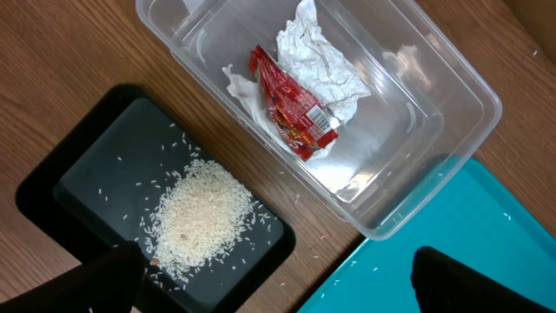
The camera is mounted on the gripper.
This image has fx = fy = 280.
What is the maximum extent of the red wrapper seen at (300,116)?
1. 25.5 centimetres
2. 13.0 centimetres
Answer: 2
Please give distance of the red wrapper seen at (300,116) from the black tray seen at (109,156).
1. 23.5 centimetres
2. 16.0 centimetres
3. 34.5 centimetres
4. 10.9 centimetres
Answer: 1
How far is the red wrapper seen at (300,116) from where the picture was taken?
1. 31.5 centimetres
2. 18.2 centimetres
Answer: 1
